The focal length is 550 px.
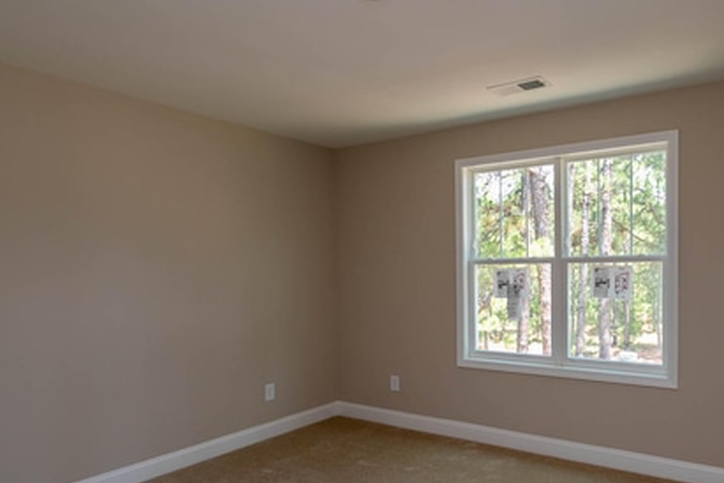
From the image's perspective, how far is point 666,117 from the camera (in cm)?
321

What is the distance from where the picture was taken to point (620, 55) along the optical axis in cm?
272

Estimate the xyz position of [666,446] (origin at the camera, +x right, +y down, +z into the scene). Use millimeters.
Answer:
(1887, 1270, 3098)

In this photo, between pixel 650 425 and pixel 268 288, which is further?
pixel 268 288

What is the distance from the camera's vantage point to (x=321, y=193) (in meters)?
4.92

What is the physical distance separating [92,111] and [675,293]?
364cm

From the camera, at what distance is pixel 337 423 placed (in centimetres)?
461

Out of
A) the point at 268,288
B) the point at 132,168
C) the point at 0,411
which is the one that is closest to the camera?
the point at 0,411

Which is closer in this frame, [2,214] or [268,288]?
[2,214]

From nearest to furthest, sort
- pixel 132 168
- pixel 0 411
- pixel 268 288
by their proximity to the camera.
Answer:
pixel 0 411
pixel 132 168
pixel 268 288

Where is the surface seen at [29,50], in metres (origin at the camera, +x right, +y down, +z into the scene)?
(-1.59, -0.91, 2.98)

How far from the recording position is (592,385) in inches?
135

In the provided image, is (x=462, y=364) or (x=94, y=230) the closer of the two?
(x=94, y=230)

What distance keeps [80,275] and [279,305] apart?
4.94ft

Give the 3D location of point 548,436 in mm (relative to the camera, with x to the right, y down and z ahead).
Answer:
(1309, 1363, 3607)

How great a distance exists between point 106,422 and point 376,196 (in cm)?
254

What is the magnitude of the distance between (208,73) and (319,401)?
2.82 meters

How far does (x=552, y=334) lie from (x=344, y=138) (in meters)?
2.29

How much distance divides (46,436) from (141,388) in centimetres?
57

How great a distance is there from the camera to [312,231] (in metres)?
4.82

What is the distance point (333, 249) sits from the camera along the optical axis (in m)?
5.00

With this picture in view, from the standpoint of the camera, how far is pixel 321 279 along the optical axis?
488cm

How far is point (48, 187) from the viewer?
10.8 ft
